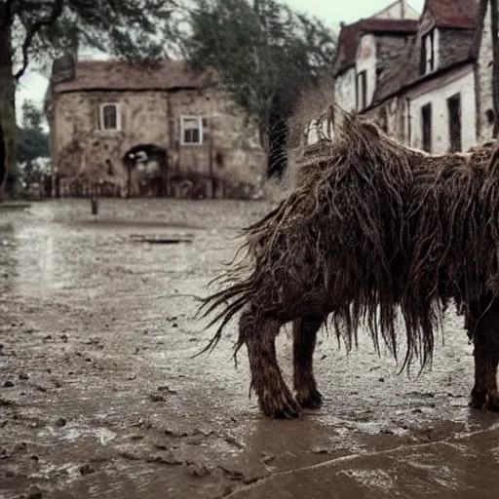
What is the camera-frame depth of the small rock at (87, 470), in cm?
269.7
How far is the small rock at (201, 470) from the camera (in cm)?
267.6
